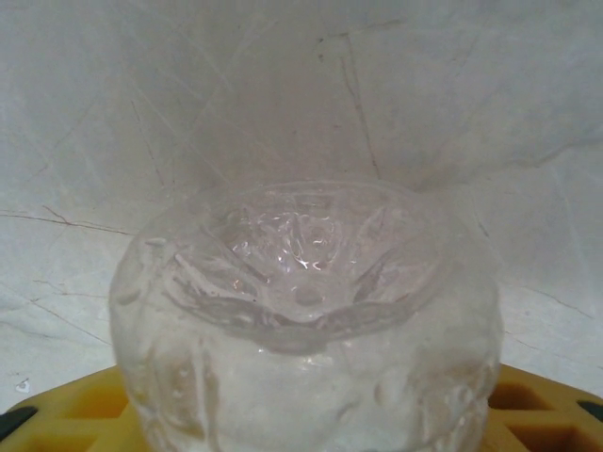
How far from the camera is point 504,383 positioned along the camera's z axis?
6.9 centimetres

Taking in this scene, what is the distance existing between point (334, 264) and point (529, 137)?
5.6cm

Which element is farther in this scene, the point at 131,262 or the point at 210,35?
the point at 131,262

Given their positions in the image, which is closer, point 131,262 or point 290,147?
point 290,147

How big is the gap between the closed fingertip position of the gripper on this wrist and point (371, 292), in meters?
0.028

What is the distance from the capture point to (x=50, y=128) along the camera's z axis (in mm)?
93

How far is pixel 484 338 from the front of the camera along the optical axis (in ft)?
0.368

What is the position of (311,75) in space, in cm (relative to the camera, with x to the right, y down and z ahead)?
(0.3, -3.3, 8.1)

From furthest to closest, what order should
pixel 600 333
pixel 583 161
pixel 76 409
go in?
1. pixel 600 333
2. pixel 583 161
3. pixel 76 409

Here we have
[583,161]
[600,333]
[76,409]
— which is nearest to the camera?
[76,409]

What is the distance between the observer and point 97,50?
0.083 m

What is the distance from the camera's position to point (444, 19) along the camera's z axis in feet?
0.241

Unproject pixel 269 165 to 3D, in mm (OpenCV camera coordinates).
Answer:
(-7, -16, 93)

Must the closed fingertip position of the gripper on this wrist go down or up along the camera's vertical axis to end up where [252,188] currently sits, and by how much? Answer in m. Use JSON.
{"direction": "up", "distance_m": 0.045}

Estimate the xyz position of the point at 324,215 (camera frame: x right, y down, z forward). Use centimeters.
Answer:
(0.7, -0.3, 9.9)

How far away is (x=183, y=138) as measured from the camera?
0.299 feet

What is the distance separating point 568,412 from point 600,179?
0.189 feet

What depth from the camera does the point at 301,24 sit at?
7.6cm

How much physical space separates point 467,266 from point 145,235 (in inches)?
3.61

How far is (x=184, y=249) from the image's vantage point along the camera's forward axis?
4.21 inches

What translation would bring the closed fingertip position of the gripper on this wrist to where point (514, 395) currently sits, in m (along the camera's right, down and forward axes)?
(0.038, -0.005, -0.027)

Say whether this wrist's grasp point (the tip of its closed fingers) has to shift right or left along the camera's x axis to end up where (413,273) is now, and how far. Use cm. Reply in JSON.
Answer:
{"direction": "right", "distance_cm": 3.1}

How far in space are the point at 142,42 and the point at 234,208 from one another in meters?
0.044

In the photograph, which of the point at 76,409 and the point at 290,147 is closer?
the point at 76,409

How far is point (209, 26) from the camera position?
78 mm

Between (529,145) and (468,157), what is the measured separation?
13mm

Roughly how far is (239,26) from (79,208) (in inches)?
2.66
